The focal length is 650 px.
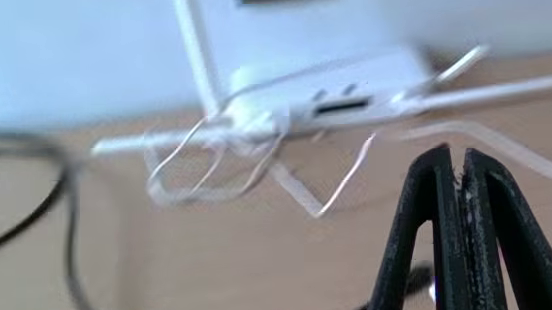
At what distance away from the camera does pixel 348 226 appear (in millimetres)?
487

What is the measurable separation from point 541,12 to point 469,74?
0.12 meters

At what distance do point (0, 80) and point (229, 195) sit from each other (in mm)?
336

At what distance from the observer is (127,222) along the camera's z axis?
54.5cm

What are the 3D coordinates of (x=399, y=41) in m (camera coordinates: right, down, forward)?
(0.142, -0.129, 0.736)

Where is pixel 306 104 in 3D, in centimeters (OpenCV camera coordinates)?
(3.2, -4.8, 64.0)

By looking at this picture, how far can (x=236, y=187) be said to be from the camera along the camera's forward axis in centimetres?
56.3

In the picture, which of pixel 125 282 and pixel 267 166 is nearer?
pixel 125 282

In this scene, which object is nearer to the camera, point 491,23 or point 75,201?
point 75,201

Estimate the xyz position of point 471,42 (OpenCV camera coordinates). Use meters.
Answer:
(0.227, -0.131, 0.736)

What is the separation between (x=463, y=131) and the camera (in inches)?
23.04

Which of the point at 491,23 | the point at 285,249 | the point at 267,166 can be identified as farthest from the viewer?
the point at 491,23

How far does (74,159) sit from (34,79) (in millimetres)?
156

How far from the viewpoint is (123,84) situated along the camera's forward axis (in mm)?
758

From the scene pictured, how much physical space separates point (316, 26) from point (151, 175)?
0.834 ft

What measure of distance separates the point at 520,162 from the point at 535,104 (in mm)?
119

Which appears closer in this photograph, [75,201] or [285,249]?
[285,249]

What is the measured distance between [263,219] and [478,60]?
0.37 m

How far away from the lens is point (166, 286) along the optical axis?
1.522 ft

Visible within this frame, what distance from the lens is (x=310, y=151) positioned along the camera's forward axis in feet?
1.96

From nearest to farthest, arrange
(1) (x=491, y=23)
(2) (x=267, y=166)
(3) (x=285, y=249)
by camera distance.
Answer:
(3) (x=285, y=249) → (2) (x=267, y=166) → (1) (x=491, y=23)

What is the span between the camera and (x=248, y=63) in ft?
2.46

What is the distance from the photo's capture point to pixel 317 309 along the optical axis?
41.4 centimetres
